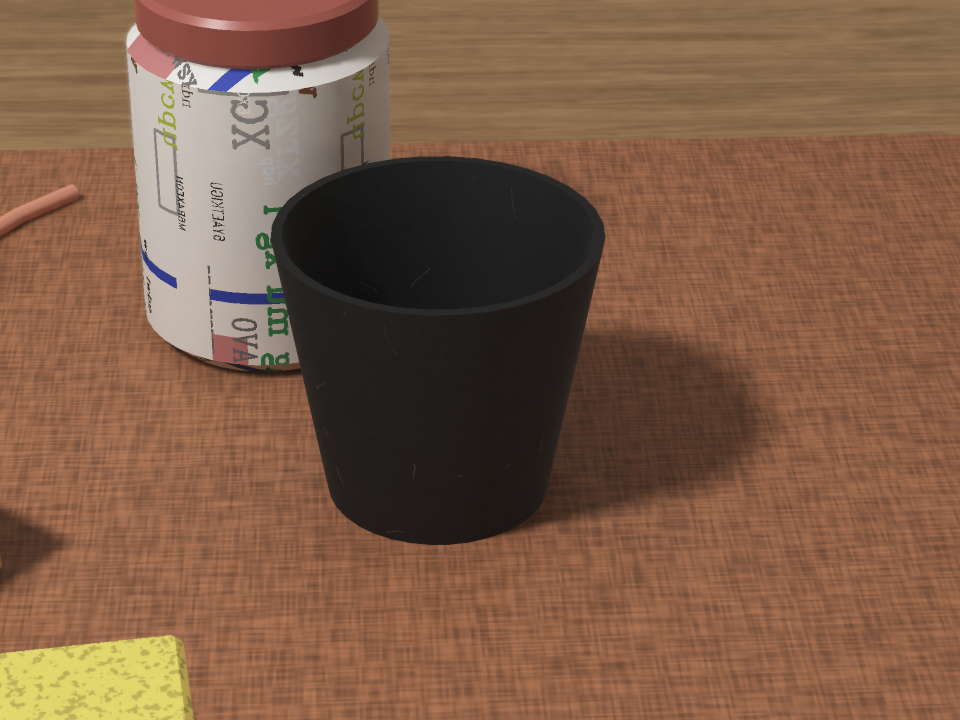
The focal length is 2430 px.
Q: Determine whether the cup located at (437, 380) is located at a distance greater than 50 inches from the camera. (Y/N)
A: N
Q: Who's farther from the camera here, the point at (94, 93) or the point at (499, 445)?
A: The point at (94, 93)
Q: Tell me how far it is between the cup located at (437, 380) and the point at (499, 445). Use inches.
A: About 1.3 inches
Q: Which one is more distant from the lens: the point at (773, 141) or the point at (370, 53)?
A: The point at (773, 141)
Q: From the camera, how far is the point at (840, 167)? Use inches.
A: About 34.8 inches
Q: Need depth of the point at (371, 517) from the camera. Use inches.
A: About 26.9 inches
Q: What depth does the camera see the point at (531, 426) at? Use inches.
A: About 26.2 inches
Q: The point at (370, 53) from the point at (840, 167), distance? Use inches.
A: About 9.1 inches
